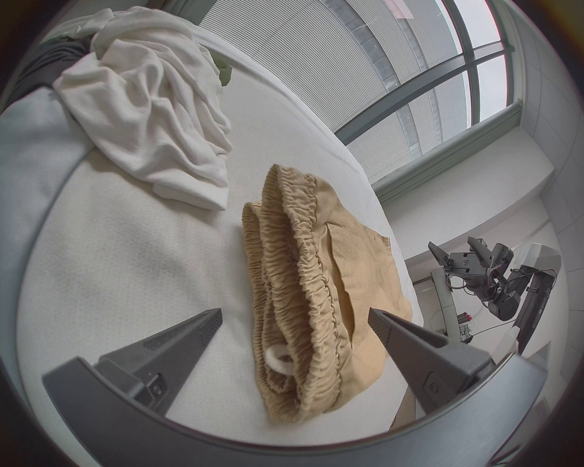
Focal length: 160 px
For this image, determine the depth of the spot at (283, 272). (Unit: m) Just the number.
0.086
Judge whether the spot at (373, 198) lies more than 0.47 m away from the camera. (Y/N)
Y
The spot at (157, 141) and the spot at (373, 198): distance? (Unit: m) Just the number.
0.960
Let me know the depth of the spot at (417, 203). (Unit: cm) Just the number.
159.2
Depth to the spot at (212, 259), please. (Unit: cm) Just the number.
9.4
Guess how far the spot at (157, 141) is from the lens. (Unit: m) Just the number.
0.072
